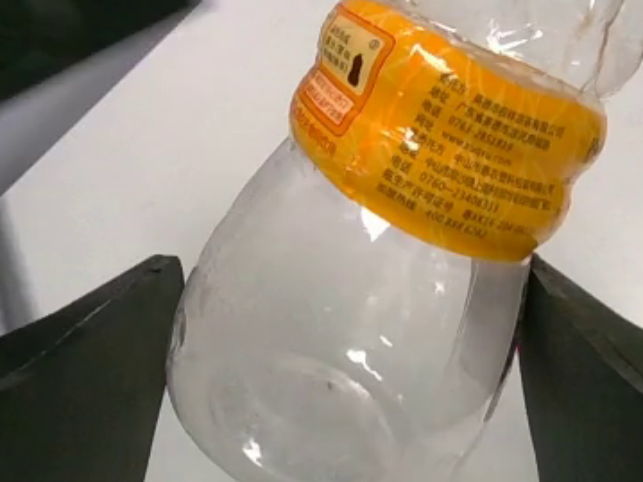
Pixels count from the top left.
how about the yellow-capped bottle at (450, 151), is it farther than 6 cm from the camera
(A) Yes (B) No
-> A
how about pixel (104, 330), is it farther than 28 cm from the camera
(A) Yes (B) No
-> B
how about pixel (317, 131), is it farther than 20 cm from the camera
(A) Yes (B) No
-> B
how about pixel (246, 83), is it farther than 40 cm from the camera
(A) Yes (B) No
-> A
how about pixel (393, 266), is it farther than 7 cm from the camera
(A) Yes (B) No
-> A
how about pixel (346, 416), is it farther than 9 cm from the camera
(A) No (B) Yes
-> B
